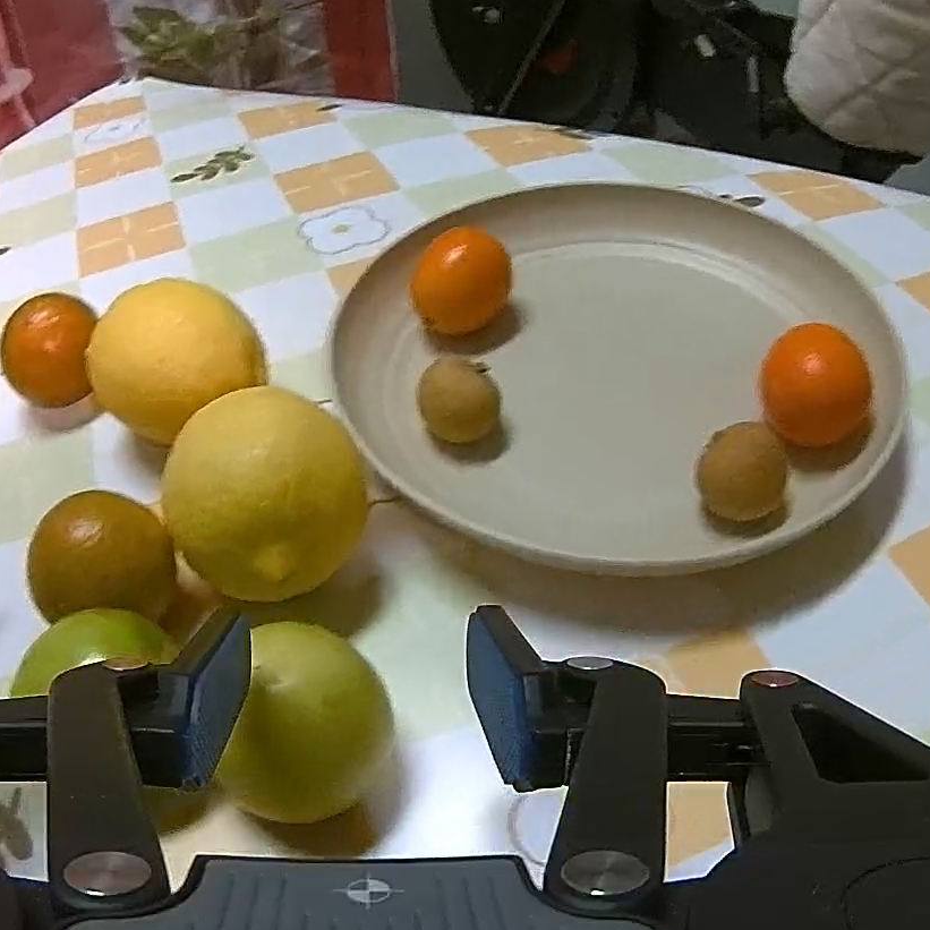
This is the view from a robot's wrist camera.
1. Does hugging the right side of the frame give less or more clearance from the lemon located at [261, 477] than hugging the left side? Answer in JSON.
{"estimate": "more"}
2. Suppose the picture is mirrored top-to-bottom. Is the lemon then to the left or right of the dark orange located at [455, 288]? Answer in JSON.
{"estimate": "left"}
